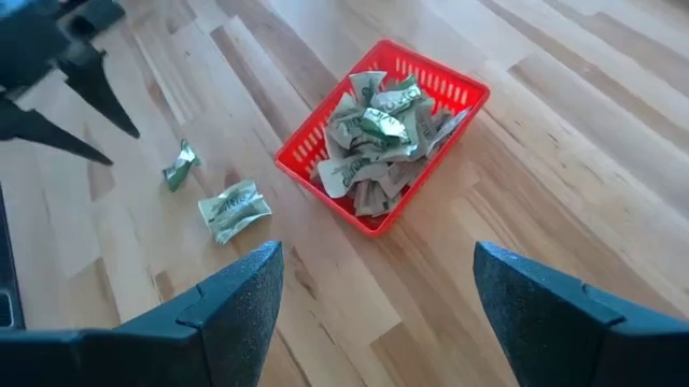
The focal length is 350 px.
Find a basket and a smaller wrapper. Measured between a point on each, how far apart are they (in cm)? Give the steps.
Basket: pixel (376, 135), depth ≈ 28.1 cm
Smaller wrapper: pixel (180, 165), depth ≈ 37.3 cm
Difference in the image plane ≈ 20.3 cm
Depth difference = 37.3 - 28.1 = 9.2 cm
Straight-line distance = sqrt(difference in the image plane^2 + depth difference^2) = sqrt(20.3^2 + 9.2^2) = 22.3 cm
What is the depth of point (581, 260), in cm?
27.3
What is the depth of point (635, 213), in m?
0.277
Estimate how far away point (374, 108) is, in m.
0.302
